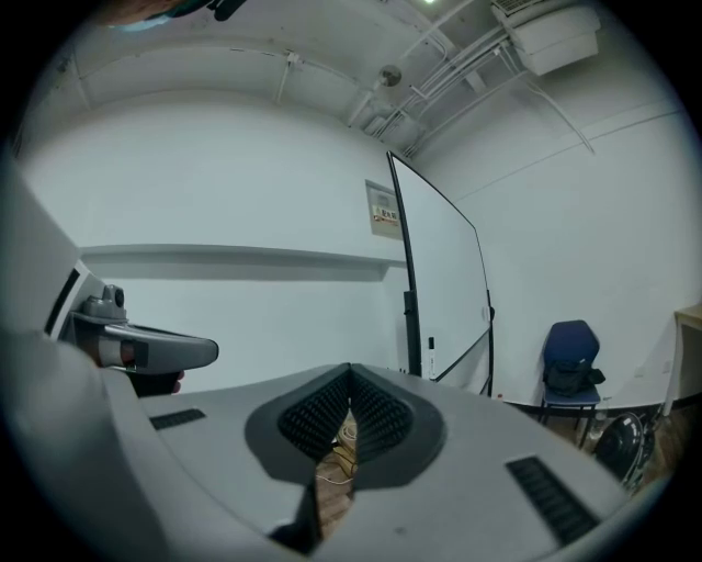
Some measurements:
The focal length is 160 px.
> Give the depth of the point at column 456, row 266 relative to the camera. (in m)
0.757 m.
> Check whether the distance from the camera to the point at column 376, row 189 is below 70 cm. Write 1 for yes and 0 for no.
0
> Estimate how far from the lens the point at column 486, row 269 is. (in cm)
128.1 cm.
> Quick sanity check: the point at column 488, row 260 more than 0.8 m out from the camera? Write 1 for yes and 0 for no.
1
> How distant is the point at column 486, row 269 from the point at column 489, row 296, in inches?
10.1 in.
